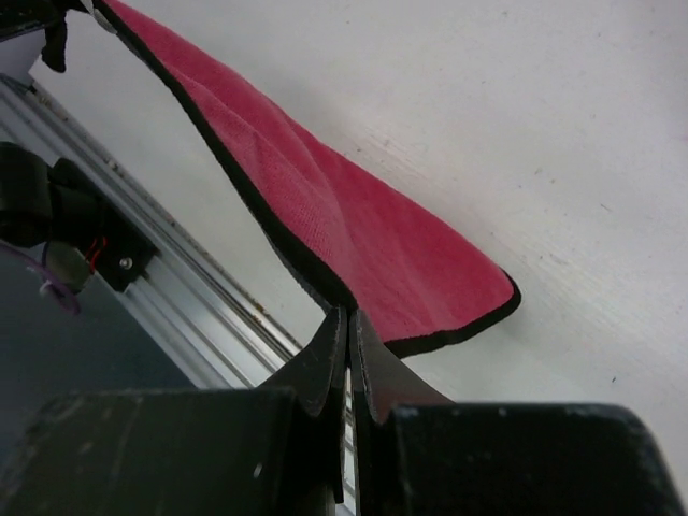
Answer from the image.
(1) What distance is the spot at (584, 358) from the camera at? A rough figure will do. Tell me briefly.
Solution: It's about 347 millimetres away.
(2) i need the depth for the spot at (481, 215)
A rough figure will do. Tell me briefly.
Solution: Somewhere near 384 millimetres.
(3) What's the distance to the spot at (200, 356) from the camera position? A rough figure will do. Tell me briefly.
Solution: Maybe 454 millimetres.
(4) need distance the spot at (200, 356) to the spot at (541, 69)
A rough figure will do. Tell me briefly.
Solution: I get 442 millimetres.
